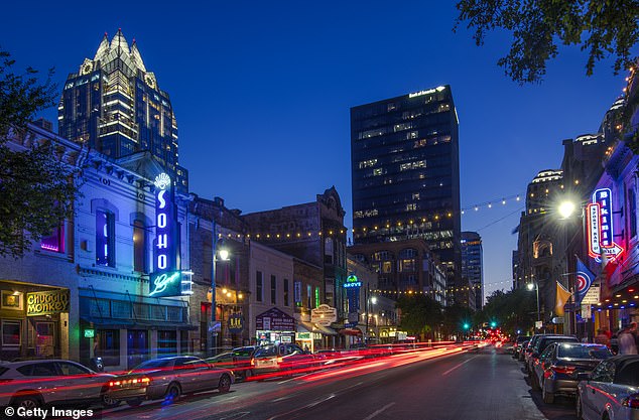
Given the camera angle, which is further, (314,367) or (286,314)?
(286,314)

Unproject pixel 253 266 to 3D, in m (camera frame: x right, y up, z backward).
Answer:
(-4.49, -3.84, -41.31)

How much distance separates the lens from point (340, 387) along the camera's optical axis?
67.9 feet

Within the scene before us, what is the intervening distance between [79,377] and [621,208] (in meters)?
24.9

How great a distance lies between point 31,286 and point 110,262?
409cm

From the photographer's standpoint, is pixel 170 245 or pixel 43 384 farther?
pixel 170 245

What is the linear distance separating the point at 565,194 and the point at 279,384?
39.8 m

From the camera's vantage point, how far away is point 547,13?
29.9 feet

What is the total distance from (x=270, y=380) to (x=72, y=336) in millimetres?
8344

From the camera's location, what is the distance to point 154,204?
102ft

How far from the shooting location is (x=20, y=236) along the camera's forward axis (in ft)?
56.3

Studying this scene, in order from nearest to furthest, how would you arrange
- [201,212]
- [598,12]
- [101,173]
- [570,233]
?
[598,12] → [101,173] → [201,212] → [570,233]

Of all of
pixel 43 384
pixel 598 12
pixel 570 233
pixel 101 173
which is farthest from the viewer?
pixel 570 233

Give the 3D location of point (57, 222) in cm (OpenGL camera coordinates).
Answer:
(-761, -35, -1767)

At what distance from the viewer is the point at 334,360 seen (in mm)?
35781

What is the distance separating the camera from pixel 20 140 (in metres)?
22.9

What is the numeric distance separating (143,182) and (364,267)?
42.7m

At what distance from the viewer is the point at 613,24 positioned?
29.1ft

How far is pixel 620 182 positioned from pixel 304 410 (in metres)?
20.7

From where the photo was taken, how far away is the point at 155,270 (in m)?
30.0

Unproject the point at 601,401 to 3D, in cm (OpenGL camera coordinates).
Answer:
(458, -311, -987)

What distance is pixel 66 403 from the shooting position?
15.2m

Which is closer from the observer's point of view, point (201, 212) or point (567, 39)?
point (567, 39)
